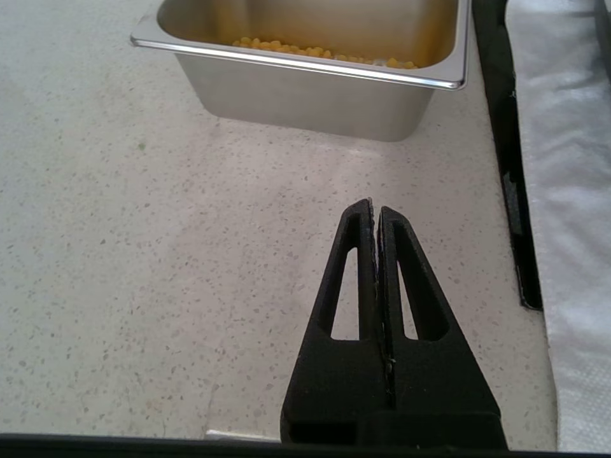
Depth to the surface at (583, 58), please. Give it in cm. The depth of the surface at (583, 58) is 39 centimeters.
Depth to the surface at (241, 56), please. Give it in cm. The depth of the surface at (241, 56) is 30 centimeters.
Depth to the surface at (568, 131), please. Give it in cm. The depth of the surface at (568, 131) is 34 centimeters.
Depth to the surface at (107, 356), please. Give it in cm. The depth of the surface at (107, 356) is 27 centimeters.
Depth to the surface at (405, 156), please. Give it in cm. The depth of the surface at (405, 156) is 35 centimeters.
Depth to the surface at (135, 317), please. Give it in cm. The depth of the surface at (135, 317) is 28 centimeters.
